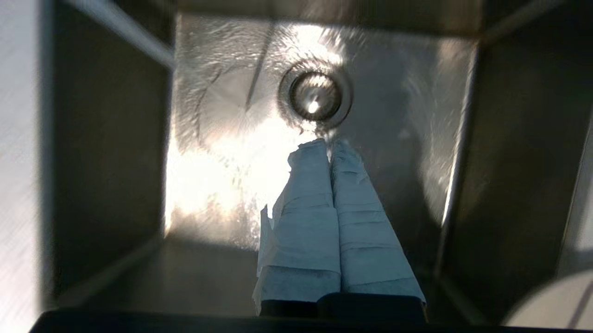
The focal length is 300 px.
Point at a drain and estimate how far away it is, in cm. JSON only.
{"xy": [316, 96], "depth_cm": 48.1}
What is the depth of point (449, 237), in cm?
47.1
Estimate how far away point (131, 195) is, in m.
0.427
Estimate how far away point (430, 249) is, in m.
0.483
